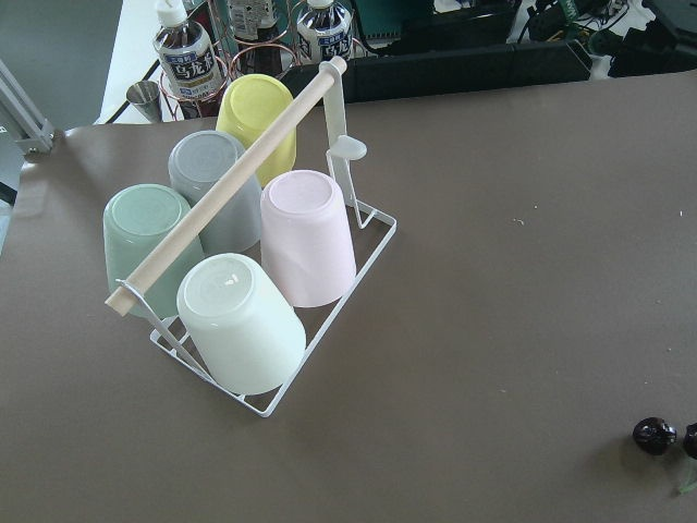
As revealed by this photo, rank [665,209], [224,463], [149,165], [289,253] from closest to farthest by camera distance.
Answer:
[289,253] < [224,463] < [665,209] < [149,165]

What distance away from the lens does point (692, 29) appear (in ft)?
2.056

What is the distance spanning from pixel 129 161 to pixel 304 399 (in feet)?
1.133

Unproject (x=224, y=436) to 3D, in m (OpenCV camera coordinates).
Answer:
(-0.104, 0.144, 0.425)

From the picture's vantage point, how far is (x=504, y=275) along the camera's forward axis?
1.613 ft

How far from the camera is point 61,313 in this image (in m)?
0.486

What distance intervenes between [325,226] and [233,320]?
88mm

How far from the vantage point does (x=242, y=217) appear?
15.70 inches

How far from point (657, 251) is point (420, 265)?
0.766 feet

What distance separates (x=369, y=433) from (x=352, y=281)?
13.1cm

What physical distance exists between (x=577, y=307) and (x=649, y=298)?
7.0cm

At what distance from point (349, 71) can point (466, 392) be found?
0.375 meters

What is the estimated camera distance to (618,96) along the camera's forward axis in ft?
1.981

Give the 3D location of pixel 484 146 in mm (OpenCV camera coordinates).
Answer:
(152, -133, 573)

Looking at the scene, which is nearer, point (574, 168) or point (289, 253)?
point (289, 253)

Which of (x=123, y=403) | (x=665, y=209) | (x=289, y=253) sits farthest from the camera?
(x=665, y=209)

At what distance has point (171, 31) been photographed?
54.9 cm

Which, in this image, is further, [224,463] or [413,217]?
[413,217]

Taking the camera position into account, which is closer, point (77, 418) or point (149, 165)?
point (77, 418)

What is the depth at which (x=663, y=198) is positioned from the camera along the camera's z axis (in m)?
0.529

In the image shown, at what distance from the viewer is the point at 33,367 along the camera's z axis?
1.511 feet

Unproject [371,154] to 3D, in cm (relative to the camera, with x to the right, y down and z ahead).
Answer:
(2.6, -12.5, 57.3)

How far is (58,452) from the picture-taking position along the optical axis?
0.423 metres
